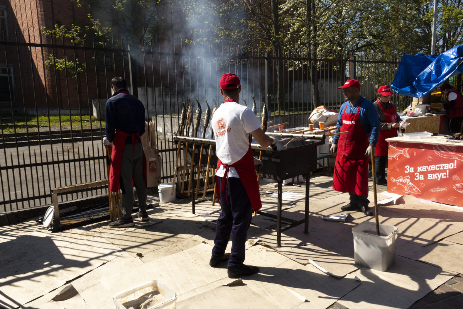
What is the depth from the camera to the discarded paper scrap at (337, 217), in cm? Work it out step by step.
Opposite edges: (322, 218), (348, 215)
Actual size parallel to the image plane ~ 38.4 cm
Apparent size = sqrt((348 - 322)**2 + (218 - 215)**2) = 26 px
Focal length ~ 340 px
Depth = focal length * actual size / apparent size = 340 * 38.4 / 26 = 502.2 cm
